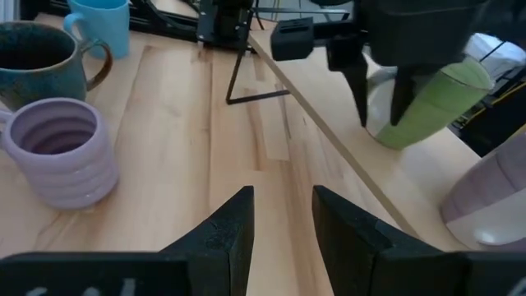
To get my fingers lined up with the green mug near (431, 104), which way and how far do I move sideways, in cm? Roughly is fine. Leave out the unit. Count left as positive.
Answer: -15
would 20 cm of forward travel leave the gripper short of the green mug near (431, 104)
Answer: no
